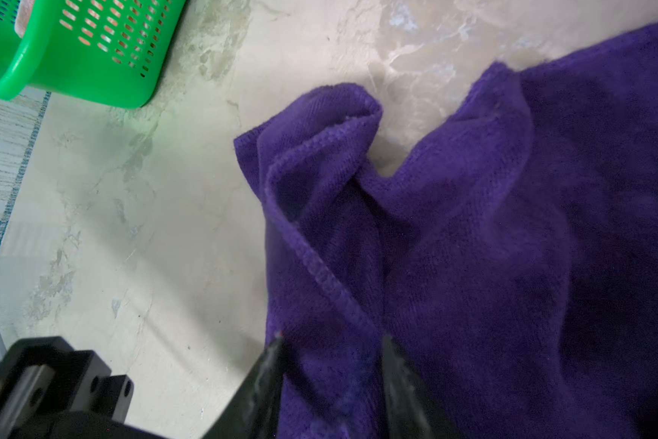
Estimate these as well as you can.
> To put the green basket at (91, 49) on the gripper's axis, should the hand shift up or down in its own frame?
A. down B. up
B
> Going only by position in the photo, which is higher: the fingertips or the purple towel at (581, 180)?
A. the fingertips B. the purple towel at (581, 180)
B
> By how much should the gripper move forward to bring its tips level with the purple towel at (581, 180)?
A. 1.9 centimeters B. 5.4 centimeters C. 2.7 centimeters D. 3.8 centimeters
D
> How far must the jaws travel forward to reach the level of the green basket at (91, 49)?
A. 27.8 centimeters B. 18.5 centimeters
B
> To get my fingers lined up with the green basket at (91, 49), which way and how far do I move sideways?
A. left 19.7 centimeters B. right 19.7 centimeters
A
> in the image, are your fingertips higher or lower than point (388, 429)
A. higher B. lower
A
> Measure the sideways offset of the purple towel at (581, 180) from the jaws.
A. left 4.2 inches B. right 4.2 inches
B
